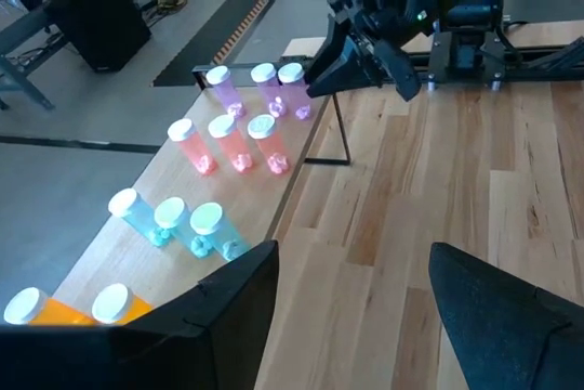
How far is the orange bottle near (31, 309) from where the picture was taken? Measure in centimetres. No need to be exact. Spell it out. Twenty-five centimetres.
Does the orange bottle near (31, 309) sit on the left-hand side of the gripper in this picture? Yes.
